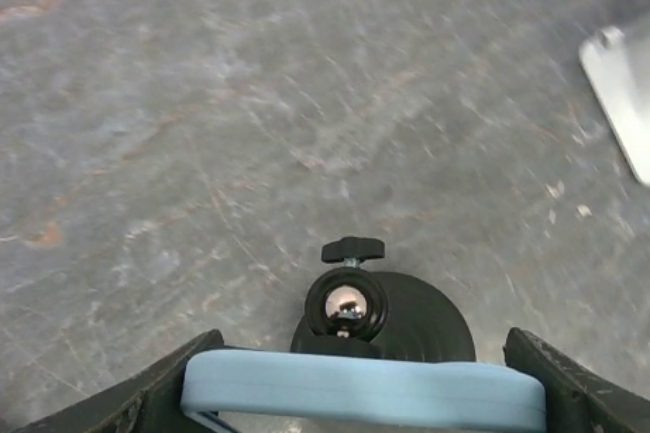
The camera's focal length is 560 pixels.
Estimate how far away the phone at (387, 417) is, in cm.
10.7
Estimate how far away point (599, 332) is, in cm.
36.8
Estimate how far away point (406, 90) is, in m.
0.376
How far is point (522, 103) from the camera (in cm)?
38.2
